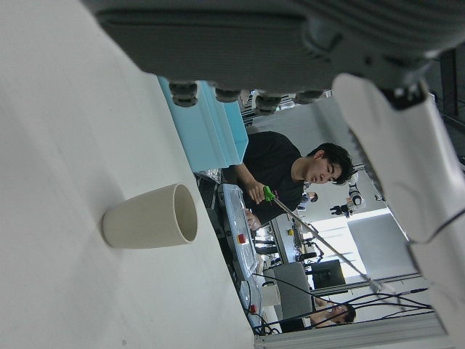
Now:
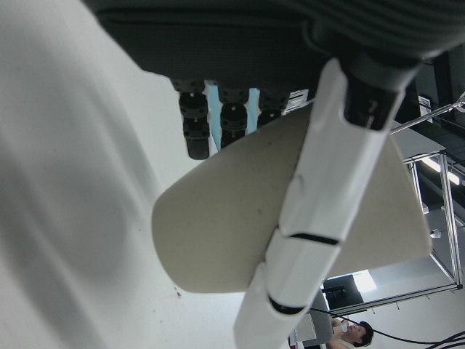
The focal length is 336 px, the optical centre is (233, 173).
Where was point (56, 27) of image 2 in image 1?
[86, 119]
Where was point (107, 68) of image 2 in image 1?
[110, 129]
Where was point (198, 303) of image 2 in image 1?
[155, 250]
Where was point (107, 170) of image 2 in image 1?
[107, 183]
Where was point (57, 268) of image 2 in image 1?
[87, 223]
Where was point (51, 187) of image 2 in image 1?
[85, 193]
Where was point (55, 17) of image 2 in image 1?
[86, 114]
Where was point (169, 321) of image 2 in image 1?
[135, 254]
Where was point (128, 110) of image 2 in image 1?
[121, 149]
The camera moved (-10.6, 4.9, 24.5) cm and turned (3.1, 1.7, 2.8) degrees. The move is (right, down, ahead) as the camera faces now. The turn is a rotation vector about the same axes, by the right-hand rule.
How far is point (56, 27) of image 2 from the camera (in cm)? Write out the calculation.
In image 1: (86, 119)
Lens distortion: small
Corrected for the turn = (86, 119) rotated by (-3.1, -1.7, -2.8) degrees = (73, 144)
Shift in y = 144 - 27 = 117 px
Pixels from centre = 144 - 173 = -29 px
Depth = (focal length · move down - pixels from centre · move ahead) / shift = (336 · 4.9 - (-29) · 24.5) / 117 = (1646.4 - (-710.5)) / 117 = 2356.9 / 117 = 20.1 cm
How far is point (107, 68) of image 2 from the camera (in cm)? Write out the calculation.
In image 1: (110, 129)
Lens distortion: small
Corrected for the turn = (110, 129) rotated by (-3.1, -1.7, -2.8) degrees = (98, 153)
Shift in y = 153 - 68 = 85 px
Pixels from centre = 153 - 173 = -20 px
Depth = (focal length · move down - pixels from centre · move ahead) / shift = (336 · 4.9 - (-20) · 24.5) / 85 = (1646.4 - (-490)) / 85 = 2136.4 / 85 = 25.1 cm
